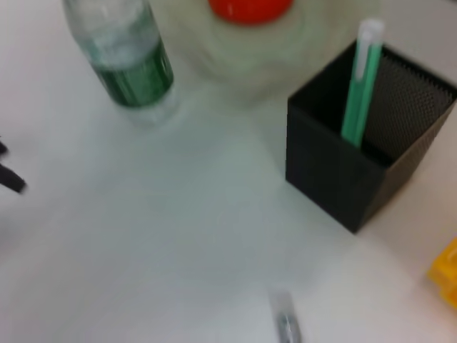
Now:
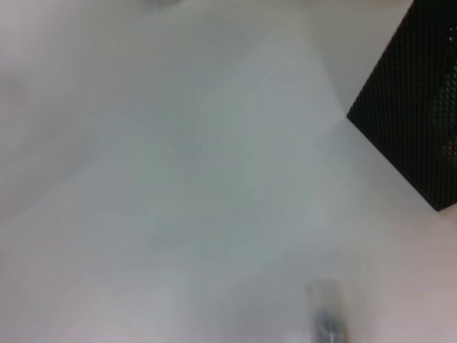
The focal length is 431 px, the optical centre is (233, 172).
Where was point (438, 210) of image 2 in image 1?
[354, 235]
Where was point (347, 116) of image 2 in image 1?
[285, 179]
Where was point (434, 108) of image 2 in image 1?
[321, 169]
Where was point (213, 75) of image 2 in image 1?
[194, 166]
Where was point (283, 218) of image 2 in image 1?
[251, 255]
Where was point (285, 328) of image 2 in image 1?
[260, 330]
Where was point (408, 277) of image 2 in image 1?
[340, 283]
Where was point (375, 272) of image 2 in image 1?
[317, 283]
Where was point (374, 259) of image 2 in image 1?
[316, 274]
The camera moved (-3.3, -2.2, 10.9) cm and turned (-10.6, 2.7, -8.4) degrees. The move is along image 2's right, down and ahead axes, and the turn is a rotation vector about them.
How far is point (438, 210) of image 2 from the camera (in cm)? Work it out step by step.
Match in image 1: (354, 235)
Lens distortion: small
With the camera's turn undone = (354, 235) rotated by (10.6, -2.7, 8.4) degrees = (327, 170)
Parallax in x = 327 - 438 = -111 px
Pixels from centre = 327 - 233 = 94 px
Depth = (focal length * move right - pixels from centre * move ahead) / parallax = (431 * (-3.3) - 94 * 10.9) / (-111) = (-1422.3 - 1024.6) / (-111) = -2446.9 / (-111) = 22.0 cm
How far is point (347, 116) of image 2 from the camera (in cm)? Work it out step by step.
Match in image 1: (285, 179)
Lens distortion: small
With the camera's turn undone = (285, 179) rotated by (10.6, -2.7, 8.4) degrees = (269, 105)
Parallax in x = 269 - 347 = -78 px
Pixels from centre = 269 - 233 = 36 px
Depth = (focal length * move right - pixels from centre * move ahead) / parallax = (431 * (-3.3) - 36 * 10.9) / (-78) = (-1422.3 - 392.4) / (-78) = -1814.7 / (-78) = 23.3 cm
